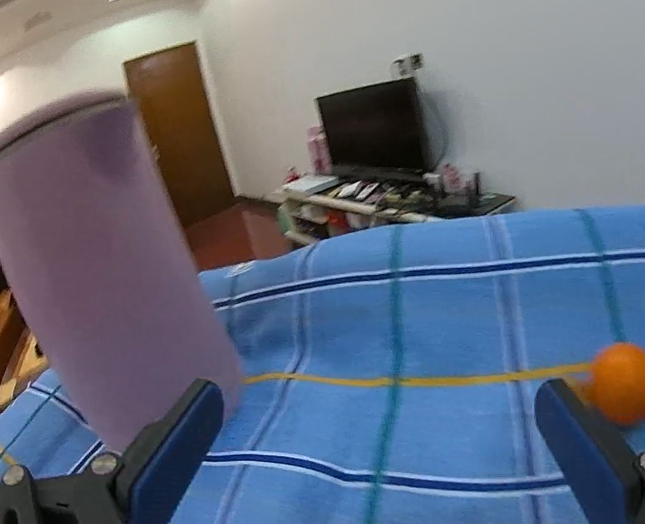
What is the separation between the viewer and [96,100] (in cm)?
17.2

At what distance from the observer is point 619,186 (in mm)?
1003

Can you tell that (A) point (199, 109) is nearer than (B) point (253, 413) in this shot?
No

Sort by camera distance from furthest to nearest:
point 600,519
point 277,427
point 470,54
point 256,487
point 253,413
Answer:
1. point 470,54
2. point 253,413
3. point 277,427
4. point 256,487
5. point 600,519

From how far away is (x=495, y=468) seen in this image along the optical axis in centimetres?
15.7

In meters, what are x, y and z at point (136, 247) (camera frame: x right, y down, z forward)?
(-0.109, -0.009, 0.200)

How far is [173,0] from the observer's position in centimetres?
346.0

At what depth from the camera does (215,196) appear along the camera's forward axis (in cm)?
435.6

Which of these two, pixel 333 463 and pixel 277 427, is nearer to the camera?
pixel 333 463

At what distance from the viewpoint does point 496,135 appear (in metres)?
1.382

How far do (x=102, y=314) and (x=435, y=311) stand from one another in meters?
0.216

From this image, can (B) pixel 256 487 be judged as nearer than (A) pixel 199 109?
Yes

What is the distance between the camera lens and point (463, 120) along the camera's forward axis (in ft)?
4.897

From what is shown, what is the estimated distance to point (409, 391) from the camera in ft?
0.742

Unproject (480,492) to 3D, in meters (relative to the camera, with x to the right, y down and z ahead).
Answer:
(0.074, 0.114, 0.147)

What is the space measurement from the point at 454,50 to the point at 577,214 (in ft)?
4.782

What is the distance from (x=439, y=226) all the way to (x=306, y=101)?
8.036 ft

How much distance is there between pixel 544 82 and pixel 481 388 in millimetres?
1354

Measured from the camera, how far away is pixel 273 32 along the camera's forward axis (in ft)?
8.136

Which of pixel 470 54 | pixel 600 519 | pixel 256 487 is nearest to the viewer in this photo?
pixel 600 519

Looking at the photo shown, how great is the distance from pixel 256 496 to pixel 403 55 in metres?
1.881

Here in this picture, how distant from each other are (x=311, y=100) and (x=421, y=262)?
2423 mm

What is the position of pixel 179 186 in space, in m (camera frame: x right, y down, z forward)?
(-1.685, -0.877, 4.113)
